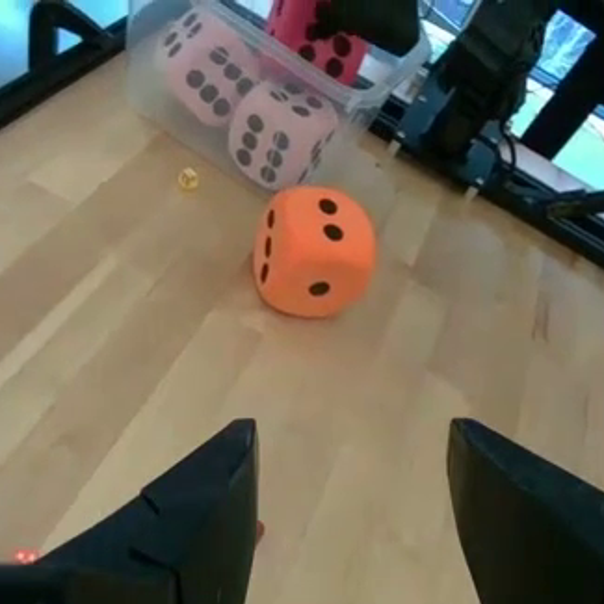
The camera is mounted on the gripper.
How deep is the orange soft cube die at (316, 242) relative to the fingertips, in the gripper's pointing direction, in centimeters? 35.6 cm
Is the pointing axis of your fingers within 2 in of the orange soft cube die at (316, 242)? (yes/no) yes
